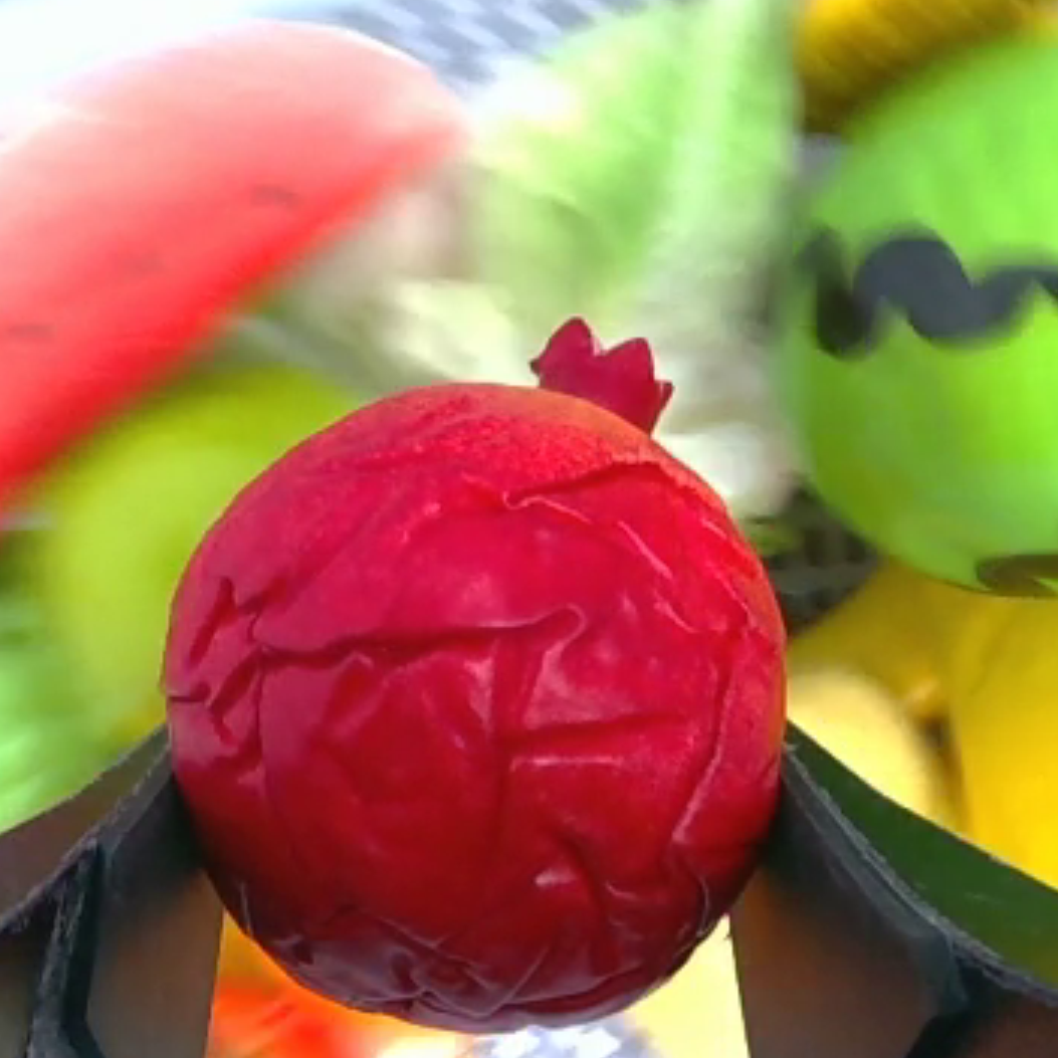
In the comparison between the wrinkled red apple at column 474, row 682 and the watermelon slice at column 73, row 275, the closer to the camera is the wrinkled red apple.
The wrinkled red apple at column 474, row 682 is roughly 60 mm across.
